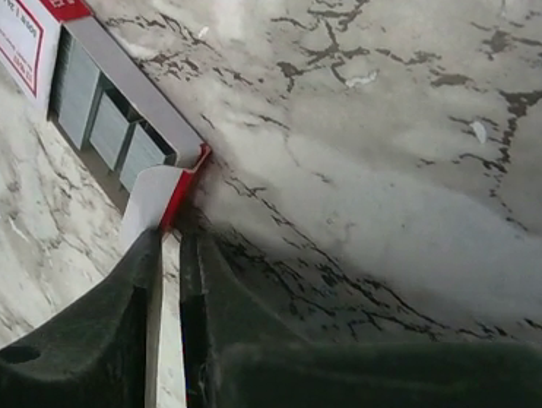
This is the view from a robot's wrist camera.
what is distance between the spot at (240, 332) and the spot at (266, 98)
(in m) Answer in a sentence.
In the real scene, the spot at (240, 332) and the spot at (266, 98) are separated by 0.051m, point to point.
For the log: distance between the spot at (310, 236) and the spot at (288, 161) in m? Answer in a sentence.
Taking depth into account, the spot at (310, 236) and the spot at (288, 161) are 0.017m apart.
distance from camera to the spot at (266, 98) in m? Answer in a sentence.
The spot at (266, 98) appears at a camera distance of 0.115m.
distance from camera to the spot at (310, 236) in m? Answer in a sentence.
Looking through the camera, the spot at (310, 236) is about 0.123m away.
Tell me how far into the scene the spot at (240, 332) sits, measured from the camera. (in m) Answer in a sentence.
The spot at (240, 332) sits 0.083m from the camera.
